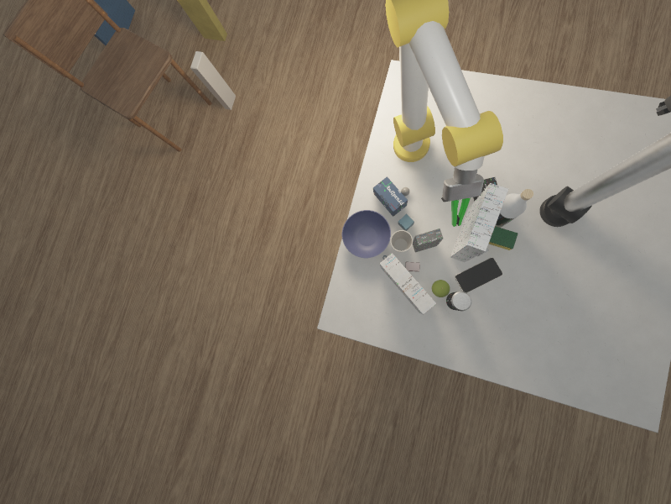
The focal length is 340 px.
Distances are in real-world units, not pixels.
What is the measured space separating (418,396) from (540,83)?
5.178 ft

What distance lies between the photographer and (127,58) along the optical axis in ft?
6.32

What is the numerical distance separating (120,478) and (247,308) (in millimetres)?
1277

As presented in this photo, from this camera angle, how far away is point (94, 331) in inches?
87.78

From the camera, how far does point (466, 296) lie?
1.15 m

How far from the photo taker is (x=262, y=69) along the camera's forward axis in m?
2.31

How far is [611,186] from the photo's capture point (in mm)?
907

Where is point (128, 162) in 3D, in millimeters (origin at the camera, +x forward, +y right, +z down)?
(2370, -1437, -621)

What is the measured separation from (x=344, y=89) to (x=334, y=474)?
228.7 centimetres

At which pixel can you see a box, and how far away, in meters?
(479, 223), 1.015 meters

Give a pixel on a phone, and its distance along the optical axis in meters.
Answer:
(478,275), 1.265 meters

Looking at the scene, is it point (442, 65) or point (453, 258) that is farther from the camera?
point (453, 258)

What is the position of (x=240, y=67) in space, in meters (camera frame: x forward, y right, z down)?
(2.336, -0.652, -1.261)

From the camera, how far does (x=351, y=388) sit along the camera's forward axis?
6.322 ft

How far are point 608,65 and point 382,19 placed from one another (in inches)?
53.60

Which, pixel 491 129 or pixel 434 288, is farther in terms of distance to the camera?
pixel 434 288

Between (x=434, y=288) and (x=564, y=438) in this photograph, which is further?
(x=564, y=438)

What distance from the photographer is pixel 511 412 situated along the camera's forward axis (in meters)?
1.78

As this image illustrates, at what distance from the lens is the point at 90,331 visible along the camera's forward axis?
223.4 centimetres

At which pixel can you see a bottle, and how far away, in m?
[513, 207], 1.074 m
